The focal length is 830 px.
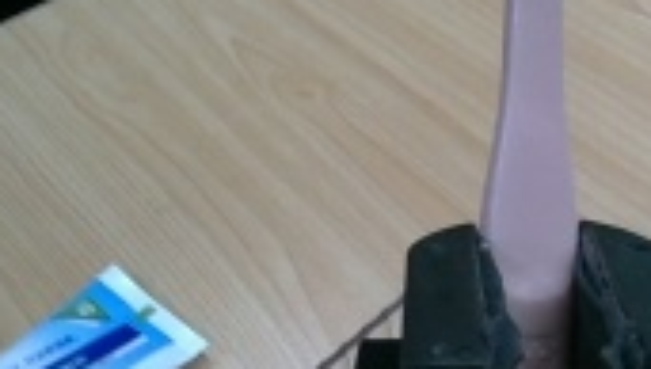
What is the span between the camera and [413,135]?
1.256 ft

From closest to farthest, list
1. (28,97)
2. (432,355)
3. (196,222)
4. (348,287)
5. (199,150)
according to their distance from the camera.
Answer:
(432,355) < (348,287) < (196,222) < (199,150) < (28,97)

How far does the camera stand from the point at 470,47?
418 mm

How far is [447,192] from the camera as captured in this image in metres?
0.355

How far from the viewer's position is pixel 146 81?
43.8 centimetres

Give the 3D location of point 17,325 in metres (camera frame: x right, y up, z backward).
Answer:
(-0.120, -0.057, -0.346)

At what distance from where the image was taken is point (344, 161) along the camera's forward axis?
0.378 meters

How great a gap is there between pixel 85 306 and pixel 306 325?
84 millimetres

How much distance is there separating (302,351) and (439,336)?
241mm

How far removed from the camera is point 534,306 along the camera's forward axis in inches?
3.61

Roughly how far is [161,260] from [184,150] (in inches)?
2.53

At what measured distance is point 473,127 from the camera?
1.244ft

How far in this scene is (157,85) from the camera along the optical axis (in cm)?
43.5

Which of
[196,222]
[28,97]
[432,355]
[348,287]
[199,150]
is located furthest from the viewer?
[28,97]

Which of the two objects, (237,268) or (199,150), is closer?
(237,268)

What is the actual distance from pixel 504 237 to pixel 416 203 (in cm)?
26.2

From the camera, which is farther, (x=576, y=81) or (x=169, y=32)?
(x=169, y=32)

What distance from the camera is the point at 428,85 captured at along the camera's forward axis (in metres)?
0.404

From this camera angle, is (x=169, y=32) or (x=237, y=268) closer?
(x=237, y=268)

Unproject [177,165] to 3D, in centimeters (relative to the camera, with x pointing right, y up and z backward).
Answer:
(-6.6, 0.8, -39.3)

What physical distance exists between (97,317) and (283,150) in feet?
0.375

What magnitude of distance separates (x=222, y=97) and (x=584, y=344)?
347 mm

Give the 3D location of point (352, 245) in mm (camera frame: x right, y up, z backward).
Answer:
(12, -25, -345)
